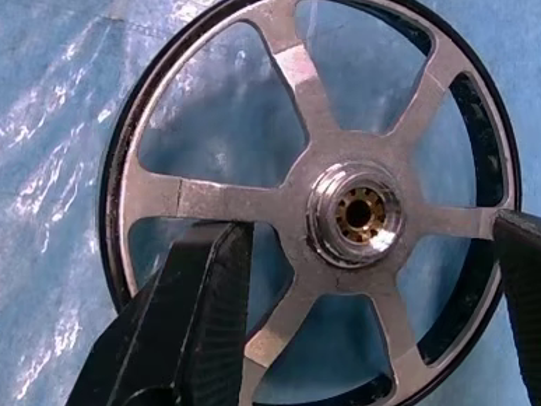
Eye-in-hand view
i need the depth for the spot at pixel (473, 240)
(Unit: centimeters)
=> The distance from the camera to the spot at pixel (473, 240) is 12.2 cm.
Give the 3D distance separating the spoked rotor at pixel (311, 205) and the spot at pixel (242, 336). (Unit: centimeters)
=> The direct distance between the spoked rotor at pixel (311, 205) and the spot at pixel (242, 336) works out to 2.4 cm.
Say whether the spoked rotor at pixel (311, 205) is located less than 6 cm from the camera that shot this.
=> no
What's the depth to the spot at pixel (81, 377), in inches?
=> The spot at pixel (81, 377) appears at a camera distance of 2.6 in.
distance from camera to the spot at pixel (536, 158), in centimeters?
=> From the lens, the spot at pixel (536, 158) is about 13.9 cm away.
